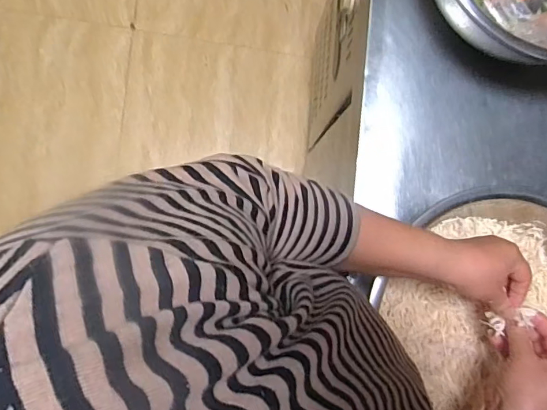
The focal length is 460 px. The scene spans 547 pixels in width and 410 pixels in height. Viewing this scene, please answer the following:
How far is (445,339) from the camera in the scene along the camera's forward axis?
1.730ft

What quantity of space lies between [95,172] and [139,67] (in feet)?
1.067

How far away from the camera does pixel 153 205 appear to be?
0.774 feet

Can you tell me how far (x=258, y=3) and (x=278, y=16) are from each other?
0.230 feet

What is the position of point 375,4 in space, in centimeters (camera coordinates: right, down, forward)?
(14.2, -27.3, 62.3)

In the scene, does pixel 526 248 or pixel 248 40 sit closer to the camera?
pixel 526 248

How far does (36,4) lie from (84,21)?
0.437 feet

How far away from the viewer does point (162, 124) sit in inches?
54.33

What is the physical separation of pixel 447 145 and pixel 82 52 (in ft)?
3.759

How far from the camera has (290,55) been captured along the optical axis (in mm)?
1427

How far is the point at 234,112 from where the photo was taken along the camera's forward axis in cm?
139.6

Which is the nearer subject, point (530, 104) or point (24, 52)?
point (530, 104)

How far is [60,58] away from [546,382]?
1415 mm

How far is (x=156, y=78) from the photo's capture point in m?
1.382

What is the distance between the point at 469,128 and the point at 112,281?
57.0cm

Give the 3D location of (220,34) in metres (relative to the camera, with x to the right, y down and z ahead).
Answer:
(-0.151, -0.510, 1.421)

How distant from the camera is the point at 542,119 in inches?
24.95

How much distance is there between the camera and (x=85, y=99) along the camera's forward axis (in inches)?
54.09

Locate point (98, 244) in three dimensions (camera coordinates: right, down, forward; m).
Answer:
(-0.065, 0.015, 0.181)

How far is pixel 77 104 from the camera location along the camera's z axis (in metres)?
1.374

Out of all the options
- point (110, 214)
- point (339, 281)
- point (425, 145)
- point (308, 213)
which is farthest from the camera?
point (425, 145)

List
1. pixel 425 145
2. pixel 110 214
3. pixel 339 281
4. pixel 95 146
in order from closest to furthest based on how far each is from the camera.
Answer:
pixel 110 214, pixel 339 281, pixel 425 145, pixel 95 146

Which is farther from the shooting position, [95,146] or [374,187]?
[95,146]
